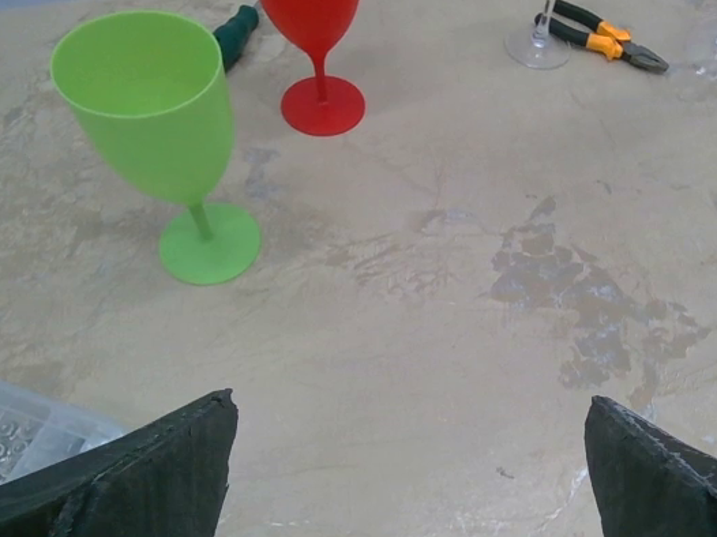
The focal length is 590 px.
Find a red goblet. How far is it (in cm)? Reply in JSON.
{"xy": [315, 12], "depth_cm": 40.9}
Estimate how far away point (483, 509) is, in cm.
37.3
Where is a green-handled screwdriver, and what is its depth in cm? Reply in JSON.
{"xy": [235, 33], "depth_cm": 53.0}
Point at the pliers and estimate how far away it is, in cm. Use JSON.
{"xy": [608, 40], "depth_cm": 58.9}
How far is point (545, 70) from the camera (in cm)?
58.1
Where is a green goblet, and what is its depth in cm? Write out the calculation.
Location: (138, 72)
Edge pixels: (107, 15), (253, 259)
Apparent size = sqrt((253 - 107)^2 + (259 - 15)^2) = 284 px
Physical size ≈ 18.0 cm
Distance from the camera = focal length * physical size / apparent size = 590 * 18.0 / 284 = 37.4 cm
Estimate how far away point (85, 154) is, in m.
0.473
